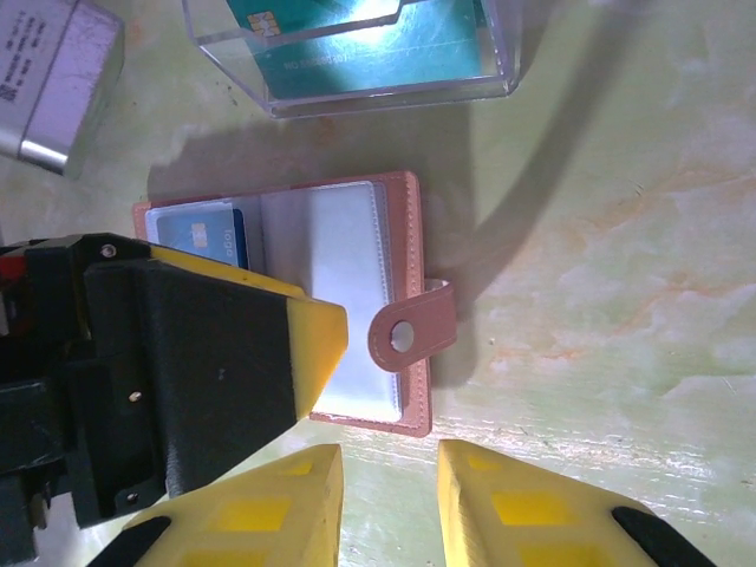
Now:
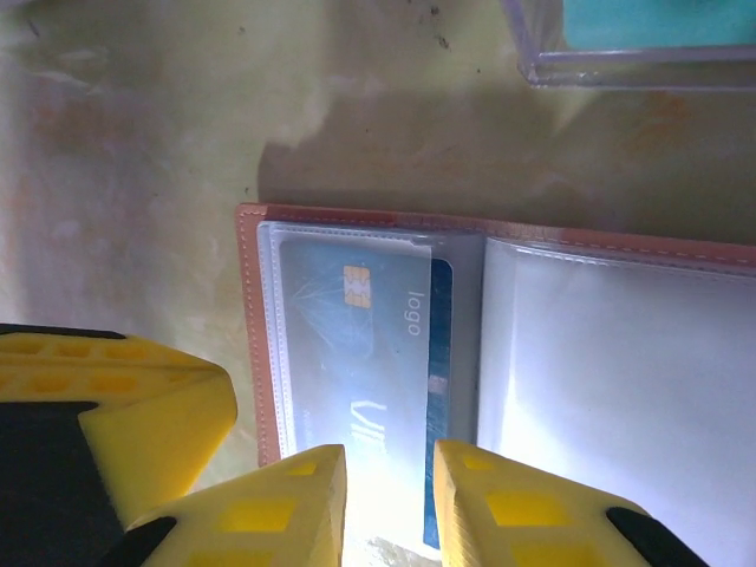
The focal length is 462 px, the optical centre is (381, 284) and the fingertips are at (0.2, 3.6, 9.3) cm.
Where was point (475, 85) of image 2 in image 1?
[251, 122]
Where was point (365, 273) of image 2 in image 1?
[202, 226]
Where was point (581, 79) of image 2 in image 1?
[293, 114]
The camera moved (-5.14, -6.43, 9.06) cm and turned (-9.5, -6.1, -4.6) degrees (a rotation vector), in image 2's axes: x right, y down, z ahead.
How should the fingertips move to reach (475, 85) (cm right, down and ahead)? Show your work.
In image 1: (251, 122)
Lens distortion: small
Corrected for the turn = (251, 122) rotated by (9.5, 6.1, 4.6) degrees = (312, 26)
Parallax in x = 312 - 475 = -163 px
Pixels from centre = 312 - 381 = -69 px
Depth = (focal length * move right - pixels from centre * move ahead) / parallax = (462 * (-5.14) - (-69) * 9.06) / (-163) = (-2374.68 - (-625.14)) / (-163) = -1749.54 / (-163) = 10.7 cm
Right of the camera = (x - centre x) * depth / focal length = (475 - 381) * 10.7 / 462 = 2.2 cm
Down from the camera = (y - centre y) * depth / focal length = (85 - 284) * 10.7 / 462 = -4.6 cm
Offset = (right, down, depth) - fingertips = (2.2, -4.6, 10.7) - (0.2, 3.6, 9.3) = (2.0, -8.2, 1.4) cm
Would closing now pinch that exact spot? no
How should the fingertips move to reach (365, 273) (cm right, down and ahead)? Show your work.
In image 1: (202, 226)
Lens distortion: small
Corrected for the turn = (202, 226) rotated by (9.5, 6.1, 4.6) degrees = (259, 137)
Parallax in y = 137 - 273 = -136 px
Pixels from centre = 137 - 284 = -147 px
Depth = (focal length * move down - pixels from centre * move ahead) / parallax = (462 * (-6.43) - (-147) * 9.06) / (-136) = (-2970.66 - (-1331.82)) / (-136) = -1638.84 / (-136) = 12.1 cm
Right of the camera = (x - centre x) * depth / focal length = (365 - 381) * 12.1 / 462 = -0.4 cm
Down from the camera = (y - centre y) * depth / focal length = (273 - 284) * 12.1 / 462 = -0.3 cm
Offset = (right, down, depth) - fingertips = (-0.4, -0.3, 12.1) - (0.2, 3.6, 9.3) = (-0.6, -3.9, 2.8) cm
Would closing now pinch that exact spot? no
